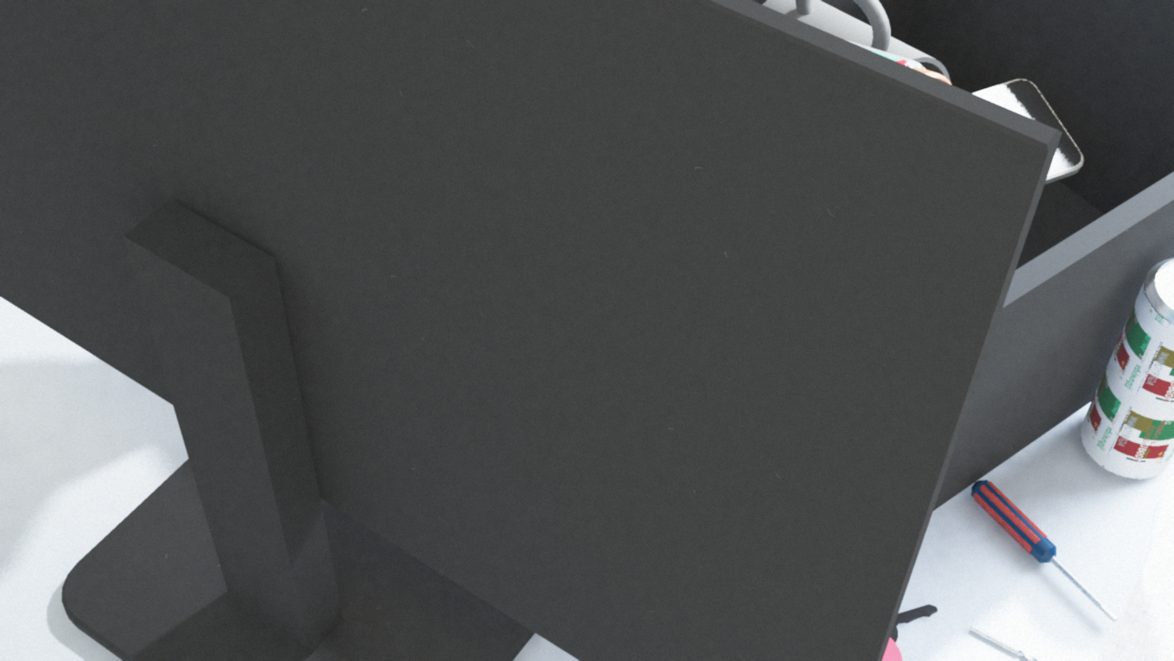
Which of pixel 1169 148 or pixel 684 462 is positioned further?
pixel 1169 148

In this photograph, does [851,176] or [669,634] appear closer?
[851,176]

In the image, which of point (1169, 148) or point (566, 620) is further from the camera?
point (1169, 148)

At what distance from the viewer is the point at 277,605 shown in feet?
2.49

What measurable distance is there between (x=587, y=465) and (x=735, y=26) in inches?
8.54

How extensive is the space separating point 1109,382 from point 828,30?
25.8cm

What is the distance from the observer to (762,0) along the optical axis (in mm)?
952

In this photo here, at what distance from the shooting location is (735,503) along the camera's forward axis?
512 millimetres

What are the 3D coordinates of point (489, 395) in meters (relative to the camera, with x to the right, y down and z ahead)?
(-0.036, 0.024, 0.561)

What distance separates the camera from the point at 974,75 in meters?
1.05

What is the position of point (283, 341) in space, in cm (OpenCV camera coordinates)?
(-12.2, 0.5, 62.0)

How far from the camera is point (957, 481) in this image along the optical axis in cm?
84.9

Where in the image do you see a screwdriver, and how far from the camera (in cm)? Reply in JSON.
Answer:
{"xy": [1026, 533], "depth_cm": 83.3}

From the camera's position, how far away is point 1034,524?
32.93 inches

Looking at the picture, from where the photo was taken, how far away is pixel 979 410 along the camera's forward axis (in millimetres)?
798

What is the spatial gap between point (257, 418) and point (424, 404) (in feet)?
0.26

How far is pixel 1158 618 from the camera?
1567 mm

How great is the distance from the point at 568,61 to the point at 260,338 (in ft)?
0.77
